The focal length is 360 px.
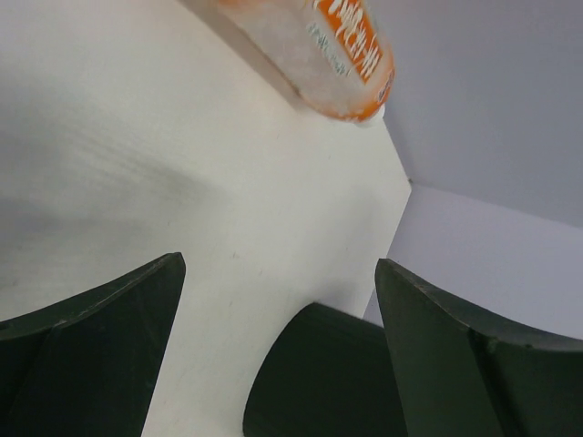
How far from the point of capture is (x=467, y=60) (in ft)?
0.93

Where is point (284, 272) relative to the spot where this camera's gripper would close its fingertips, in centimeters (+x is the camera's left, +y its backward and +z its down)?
(0.0, -19.6, 3.1)

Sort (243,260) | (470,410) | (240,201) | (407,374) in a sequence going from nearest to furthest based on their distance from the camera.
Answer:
(470,410) < (407,374) < (240,201) < (243,260)

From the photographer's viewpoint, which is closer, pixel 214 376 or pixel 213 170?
pixel 213 170

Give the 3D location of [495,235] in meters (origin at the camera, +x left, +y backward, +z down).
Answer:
(-0.396, -0.686, 0.024)

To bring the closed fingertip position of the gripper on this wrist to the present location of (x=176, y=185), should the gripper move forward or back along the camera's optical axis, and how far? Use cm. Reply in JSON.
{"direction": "forward", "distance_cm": 4.3}

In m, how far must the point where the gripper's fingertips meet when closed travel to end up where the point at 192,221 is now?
0.08

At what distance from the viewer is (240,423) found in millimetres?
371

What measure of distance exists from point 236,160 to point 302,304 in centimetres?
23.4

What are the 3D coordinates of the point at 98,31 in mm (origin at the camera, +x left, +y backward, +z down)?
(72, -134, -73)

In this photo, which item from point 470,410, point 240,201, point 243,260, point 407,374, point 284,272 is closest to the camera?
point 470,410

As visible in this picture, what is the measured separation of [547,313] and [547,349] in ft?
2.40

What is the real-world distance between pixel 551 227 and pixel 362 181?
1.441ft

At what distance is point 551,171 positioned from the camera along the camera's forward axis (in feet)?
1.41

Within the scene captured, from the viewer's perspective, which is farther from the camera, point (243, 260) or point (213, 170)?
point (243, 260)

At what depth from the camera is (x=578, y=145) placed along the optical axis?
13.53 inches

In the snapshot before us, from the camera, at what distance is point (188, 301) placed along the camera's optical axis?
0.23m

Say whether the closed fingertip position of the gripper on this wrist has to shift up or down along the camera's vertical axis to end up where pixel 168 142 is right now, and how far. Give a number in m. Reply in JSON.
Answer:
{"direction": "up", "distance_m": 0.057}

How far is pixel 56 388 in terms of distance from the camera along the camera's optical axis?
71 millimetres

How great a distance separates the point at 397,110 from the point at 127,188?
35.3 centimetres

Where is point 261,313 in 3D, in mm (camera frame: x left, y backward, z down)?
(26, -330, 84)

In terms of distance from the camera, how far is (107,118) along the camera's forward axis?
0.15m

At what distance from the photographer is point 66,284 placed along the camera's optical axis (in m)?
0.16

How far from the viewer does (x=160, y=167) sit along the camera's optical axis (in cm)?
18.0

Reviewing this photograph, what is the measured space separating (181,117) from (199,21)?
4.6 cm

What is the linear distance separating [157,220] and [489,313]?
6.24 inches

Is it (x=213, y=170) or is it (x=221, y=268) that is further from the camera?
(x=221, y=268)
